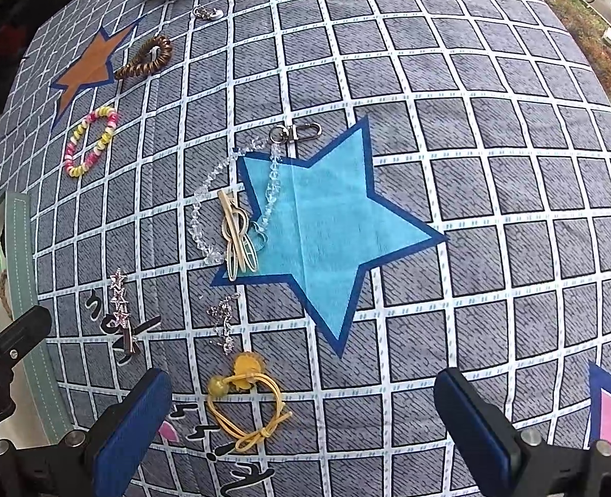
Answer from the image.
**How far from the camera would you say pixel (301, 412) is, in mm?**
It's about 167 mm away.

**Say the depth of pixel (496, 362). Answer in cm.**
Depth: 15 cm.

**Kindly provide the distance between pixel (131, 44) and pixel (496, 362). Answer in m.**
They're about 0.42 m apart.

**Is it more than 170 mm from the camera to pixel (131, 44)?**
Yes.

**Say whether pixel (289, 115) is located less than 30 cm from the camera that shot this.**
Yes.

